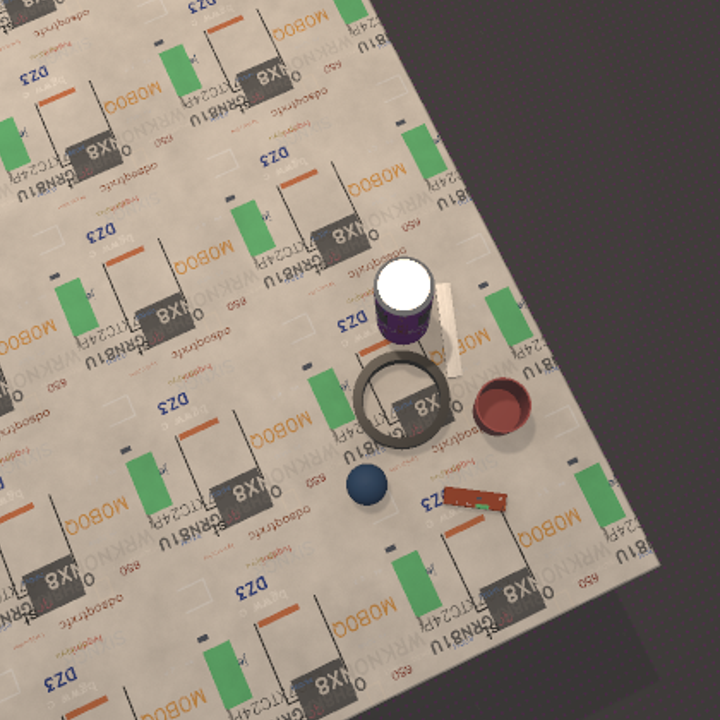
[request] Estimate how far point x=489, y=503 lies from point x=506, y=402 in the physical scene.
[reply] 4 in
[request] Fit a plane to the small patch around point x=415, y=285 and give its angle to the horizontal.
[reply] 0 deg
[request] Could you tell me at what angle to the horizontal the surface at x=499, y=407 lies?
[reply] 0 deg
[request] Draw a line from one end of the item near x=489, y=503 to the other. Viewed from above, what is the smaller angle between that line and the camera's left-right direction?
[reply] 8 deg
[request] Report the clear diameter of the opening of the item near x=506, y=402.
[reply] 2 in
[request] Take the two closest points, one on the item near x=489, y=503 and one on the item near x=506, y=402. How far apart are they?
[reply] 2 in
